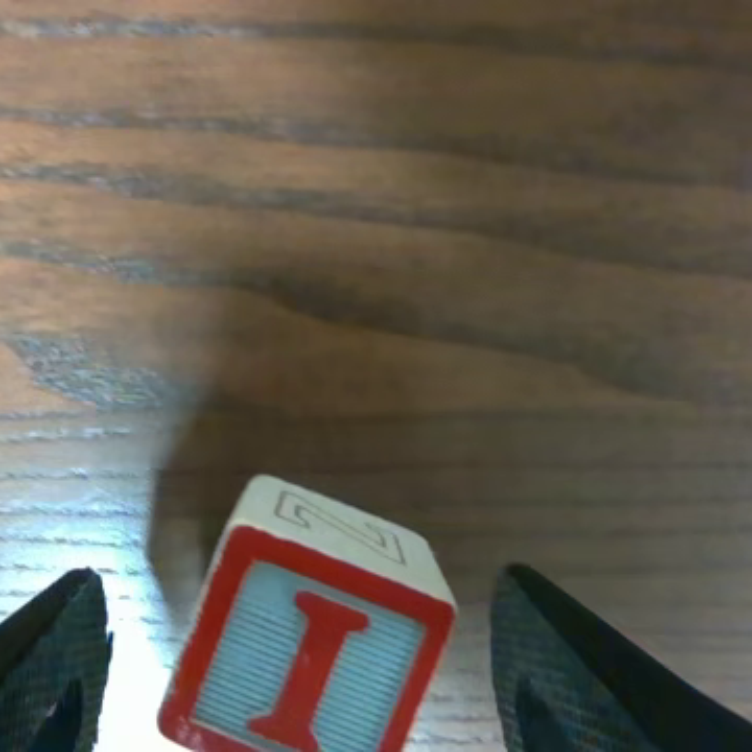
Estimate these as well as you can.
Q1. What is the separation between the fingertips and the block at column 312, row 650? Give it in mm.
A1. 13 mm.

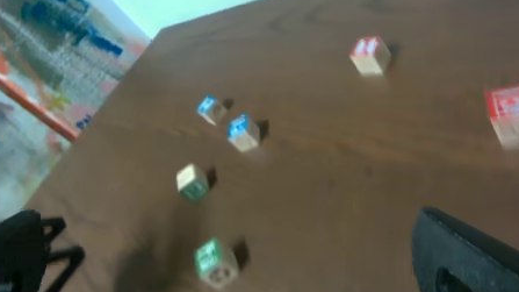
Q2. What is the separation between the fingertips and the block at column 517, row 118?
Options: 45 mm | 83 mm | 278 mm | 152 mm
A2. 278 mm

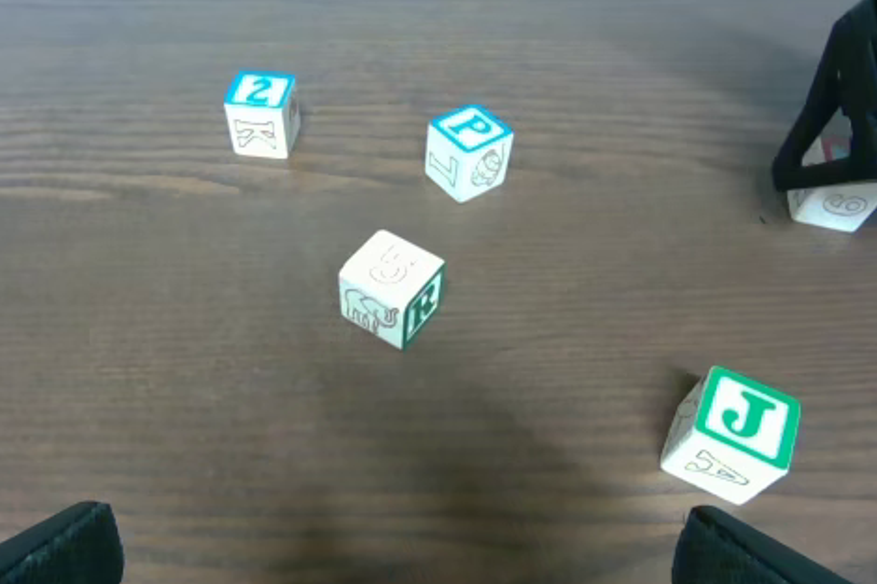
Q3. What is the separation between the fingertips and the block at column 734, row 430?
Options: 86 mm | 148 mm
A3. 148 mm

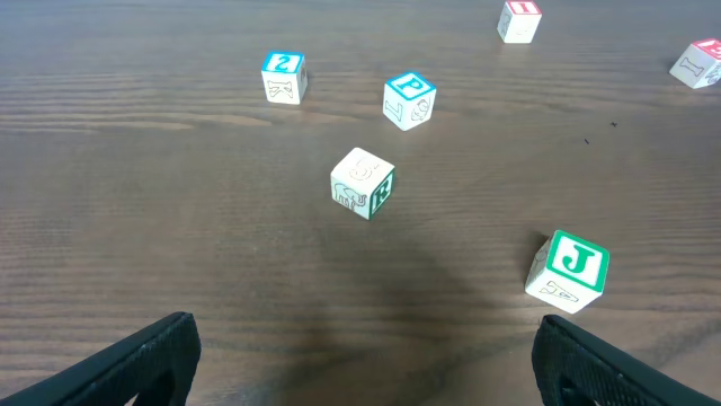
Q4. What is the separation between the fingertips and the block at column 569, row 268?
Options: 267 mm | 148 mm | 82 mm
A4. 148 mm

